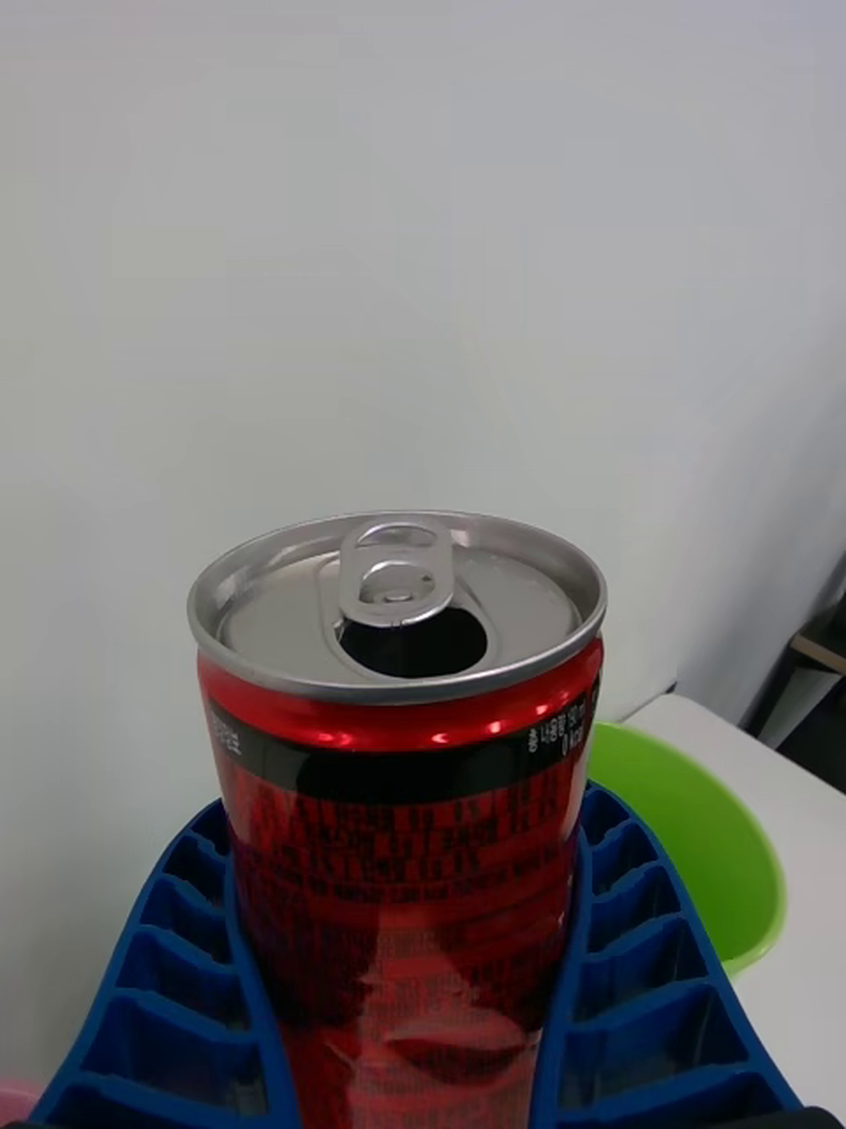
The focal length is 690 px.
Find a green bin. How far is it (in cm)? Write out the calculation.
Position in the image: (697, 863)
Edge pixels: (622, 727), (772, 940)
Apparent span = √((772 - 622)² + (940 - 727)²) = 261 px
True span ≈ 13.9 cm
Depth = focal length · true span / apparent span = 690 · 13.9 / 261 = 36.7 cm
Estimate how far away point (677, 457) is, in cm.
55.6
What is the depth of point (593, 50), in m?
0.30
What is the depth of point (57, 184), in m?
0.19
